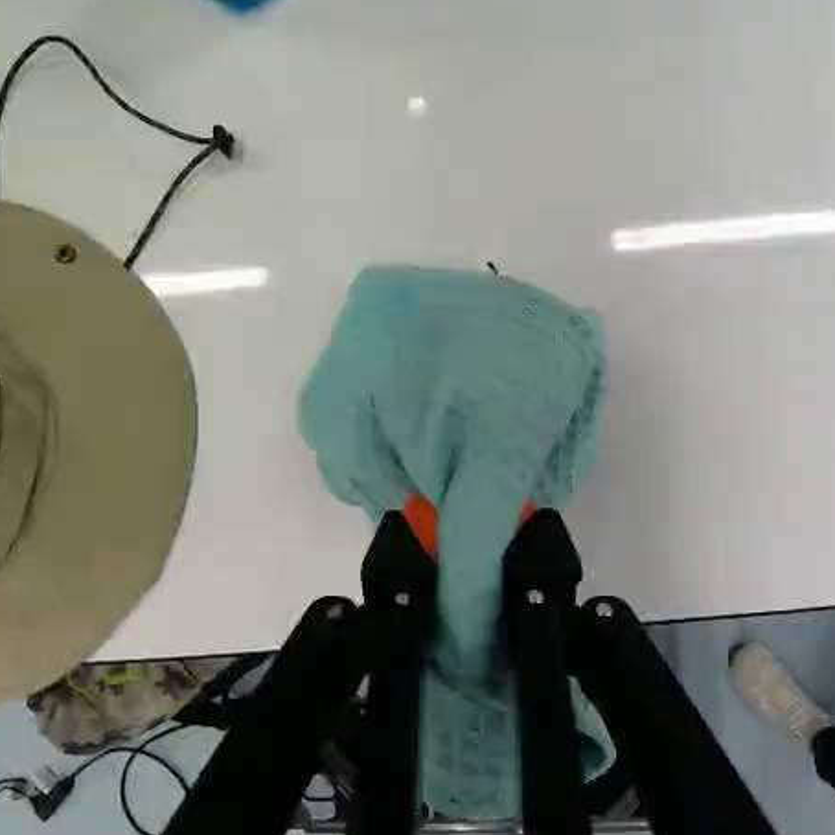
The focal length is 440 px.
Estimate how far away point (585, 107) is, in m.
0.28
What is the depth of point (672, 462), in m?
0.26
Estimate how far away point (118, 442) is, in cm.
25.8
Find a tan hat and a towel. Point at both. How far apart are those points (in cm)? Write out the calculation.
Tan hat: pixel (30, 390), depth ~ 25.7 cm
Towel: pixel (455, 387), depth ~ 13.3 cm
Offset across the image ~ 25.5 cm
Depth offset = 25.7 - 13.3 = 12.4 cm
Straight-line distance = sqrt(offset across the image**2 + depth offset**2) = sqrt(25.5**2 + 12.4**2) = 28.4 cm
